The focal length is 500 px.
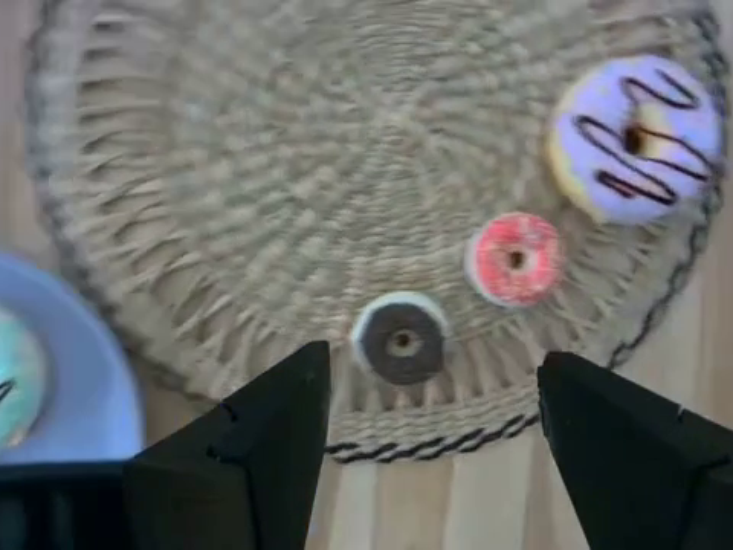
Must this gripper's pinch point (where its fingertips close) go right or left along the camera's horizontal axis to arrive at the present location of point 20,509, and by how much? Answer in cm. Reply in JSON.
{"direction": "left", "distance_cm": 4.1}

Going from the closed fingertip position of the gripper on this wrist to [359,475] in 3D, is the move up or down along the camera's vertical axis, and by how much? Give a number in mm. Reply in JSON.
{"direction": "down", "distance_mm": 93}

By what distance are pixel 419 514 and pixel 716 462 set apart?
0.814 ft

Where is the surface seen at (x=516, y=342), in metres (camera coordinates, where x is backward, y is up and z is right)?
(-0.267, -0.037, 0.083)

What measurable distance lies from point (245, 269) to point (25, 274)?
10.6 centimetres

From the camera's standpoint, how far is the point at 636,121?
23.4cm

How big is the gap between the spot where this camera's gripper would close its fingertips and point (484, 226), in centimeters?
16.8

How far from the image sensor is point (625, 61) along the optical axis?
23.3 centimetres

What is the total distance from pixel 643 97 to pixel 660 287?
0.103 m

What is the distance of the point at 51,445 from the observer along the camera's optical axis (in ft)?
0.896

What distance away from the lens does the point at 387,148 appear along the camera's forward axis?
0.263 metres

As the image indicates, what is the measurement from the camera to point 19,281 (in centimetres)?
25.7

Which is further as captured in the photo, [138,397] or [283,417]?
[138,397]

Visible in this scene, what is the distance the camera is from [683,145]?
0.763 ft

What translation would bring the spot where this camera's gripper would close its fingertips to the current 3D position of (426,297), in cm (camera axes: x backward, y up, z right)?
(-15.6, 0.8, 1.6)

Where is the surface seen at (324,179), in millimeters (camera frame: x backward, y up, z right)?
(-265, 51, -22)

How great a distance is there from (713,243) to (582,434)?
0.249 m

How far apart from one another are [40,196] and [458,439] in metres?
0.260

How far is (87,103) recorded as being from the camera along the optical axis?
268mm

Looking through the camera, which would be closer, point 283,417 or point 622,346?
point 283,417

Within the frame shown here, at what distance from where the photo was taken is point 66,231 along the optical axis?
0.270m

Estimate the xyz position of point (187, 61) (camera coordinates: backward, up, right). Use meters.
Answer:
(-0.266, 0.112, -0.094)

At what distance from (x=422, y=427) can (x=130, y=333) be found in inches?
6.50

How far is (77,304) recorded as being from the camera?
252 mm

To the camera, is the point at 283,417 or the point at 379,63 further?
the point at 379,63
